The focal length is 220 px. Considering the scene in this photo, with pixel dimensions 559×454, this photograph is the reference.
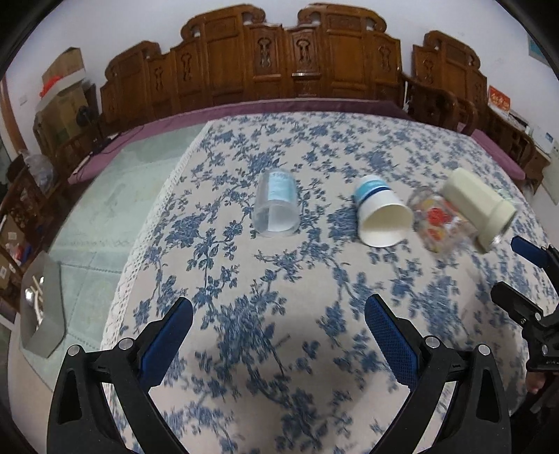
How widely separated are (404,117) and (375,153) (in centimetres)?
72.2

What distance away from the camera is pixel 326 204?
1.027 feet

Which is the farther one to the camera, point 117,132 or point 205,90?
point 117,132

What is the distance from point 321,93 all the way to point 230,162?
965 mm

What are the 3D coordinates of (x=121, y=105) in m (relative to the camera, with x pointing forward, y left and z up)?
(1.027, 1.155, 0.965)

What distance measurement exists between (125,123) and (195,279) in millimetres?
1618

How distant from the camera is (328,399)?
0.512ft

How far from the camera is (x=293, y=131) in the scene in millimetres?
483

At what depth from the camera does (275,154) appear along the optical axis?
411 millimetres

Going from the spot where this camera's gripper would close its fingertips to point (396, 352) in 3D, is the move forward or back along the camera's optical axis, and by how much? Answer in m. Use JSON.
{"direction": "back", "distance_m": 0.057}

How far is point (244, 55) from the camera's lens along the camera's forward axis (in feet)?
2.918

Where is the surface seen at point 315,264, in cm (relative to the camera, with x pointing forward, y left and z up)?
(25.2, -4.3, -3.2)

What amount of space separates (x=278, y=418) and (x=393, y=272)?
208mm

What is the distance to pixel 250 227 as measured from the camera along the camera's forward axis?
0.297 metres

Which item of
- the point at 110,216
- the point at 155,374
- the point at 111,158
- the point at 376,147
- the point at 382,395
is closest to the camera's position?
the point at 155,374

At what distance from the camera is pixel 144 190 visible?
0.393 m

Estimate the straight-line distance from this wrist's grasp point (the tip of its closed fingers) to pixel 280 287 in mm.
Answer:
108

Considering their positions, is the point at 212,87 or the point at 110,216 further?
the point at 212,87

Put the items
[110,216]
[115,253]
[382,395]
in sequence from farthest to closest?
[110,216] > [115,253] > [382,395]

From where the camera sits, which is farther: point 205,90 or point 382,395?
point 205,90

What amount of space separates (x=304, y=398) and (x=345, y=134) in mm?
524

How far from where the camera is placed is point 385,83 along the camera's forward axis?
913 mm

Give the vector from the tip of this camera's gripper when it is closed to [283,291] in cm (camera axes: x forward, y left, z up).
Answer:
(10.2, -0.6, -2.6)

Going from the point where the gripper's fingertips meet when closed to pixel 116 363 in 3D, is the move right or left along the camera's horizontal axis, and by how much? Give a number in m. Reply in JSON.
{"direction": "left", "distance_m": 0.059}

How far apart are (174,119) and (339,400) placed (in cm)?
138.9

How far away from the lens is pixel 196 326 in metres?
0.211

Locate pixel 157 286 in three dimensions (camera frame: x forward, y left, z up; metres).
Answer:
(0.244, 0.159, -0.064)
